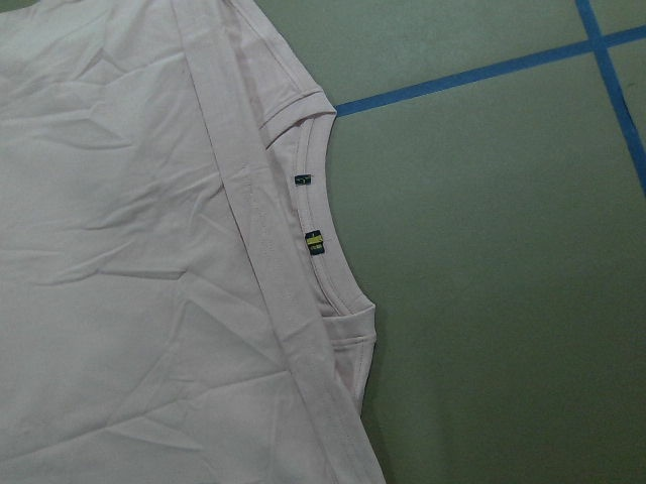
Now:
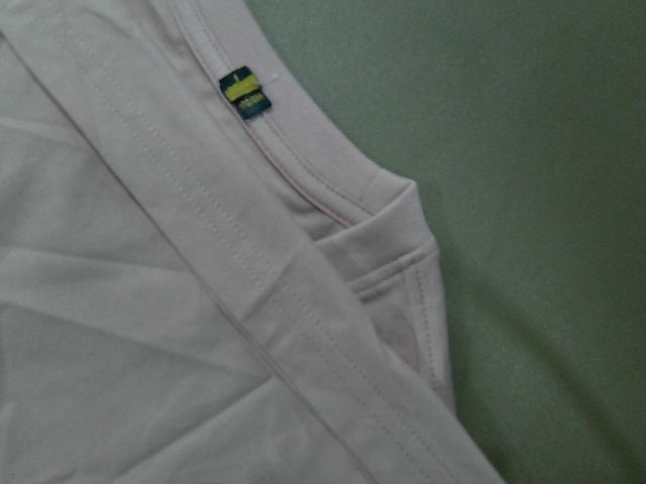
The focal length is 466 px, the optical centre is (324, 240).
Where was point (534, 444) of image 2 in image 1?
[391, 443]
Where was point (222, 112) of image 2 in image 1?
[302, 247]
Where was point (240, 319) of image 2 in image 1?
[281, 340]
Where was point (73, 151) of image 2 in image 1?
[236, 245]
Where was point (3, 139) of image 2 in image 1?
[210, 231]
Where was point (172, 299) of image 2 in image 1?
[256, 322]
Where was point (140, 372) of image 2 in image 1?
[234, 348]
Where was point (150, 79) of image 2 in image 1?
[277, 224]
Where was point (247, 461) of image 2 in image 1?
[265, 401]
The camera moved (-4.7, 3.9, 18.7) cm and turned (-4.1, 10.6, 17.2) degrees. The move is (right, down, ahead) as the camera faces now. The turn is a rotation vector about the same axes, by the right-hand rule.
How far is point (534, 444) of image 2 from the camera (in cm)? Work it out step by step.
Match in image 1: (391, 443)
Lens distortion: small
Without the rotation = (391, 443) rotated by (4.1, -10.6, -17.2) degrees = (354, 387)
Parallax in x = 354 − 534 = -180 px
Pixels from centre = 354 − 324 = 30 px
Depth = (focal length × move right − pixels from centre × move ahead) ÷ parallax = (466 × (-4.7) − 30 × 18.7) ÷ (-180) = (-2190.2 − 561) ÷ (-180) = -2751.2 ÷ (-180) = 15.3 cm
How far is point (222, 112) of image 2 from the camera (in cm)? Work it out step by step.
Match in image 1: (302, 247)
Lens distortion: small
Without the rotation = (302, 247) rotated by (4.1, -10.6, -17.2) degrees = (213, 233)
Parallax in y = 233 − 112 = 121 px
Pixels from centre = 233 − 240 = -7 px
Depth = (focal length × move down − pixels from centre × move ahead) ÷ parallax = (466 × 3.9 − (-7) × 18.7) ÷ 121 = (1817.4 − (-130.9)) ÷ 121 = 1948.3 ÷ 121 = 16.1 cm
